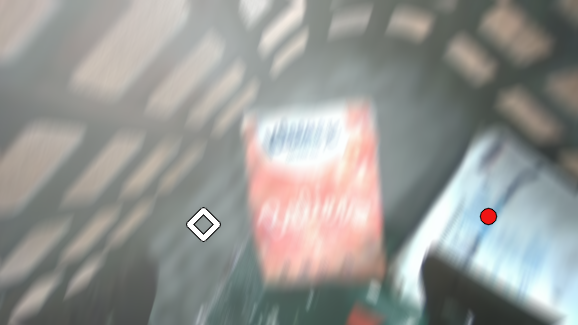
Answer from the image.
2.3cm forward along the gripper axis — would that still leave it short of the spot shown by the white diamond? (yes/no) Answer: yes
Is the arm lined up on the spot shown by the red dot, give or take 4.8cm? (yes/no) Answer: no
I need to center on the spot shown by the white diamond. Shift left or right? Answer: With the gripper as reference, the spot shown by the white diamond sits to the left.
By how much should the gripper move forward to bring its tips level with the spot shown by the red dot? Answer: In the gripper's forward direction, the gap from the tips to the spot shown by the red dot measures 4cm.
